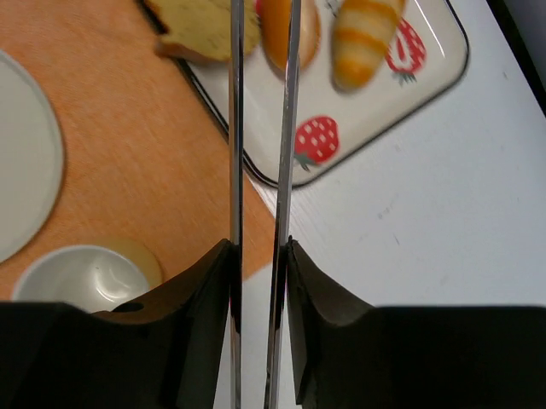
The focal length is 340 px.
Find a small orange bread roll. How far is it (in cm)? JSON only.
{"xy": [367, 23], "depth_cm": 29.8}
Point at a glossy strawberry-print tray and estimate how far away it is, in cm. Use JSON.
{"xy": [425, 61], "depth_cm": 34.8}
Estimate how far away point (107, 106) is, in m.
0.290
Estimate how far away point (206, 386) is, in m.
0.096
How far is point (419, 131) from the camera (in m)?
0.356
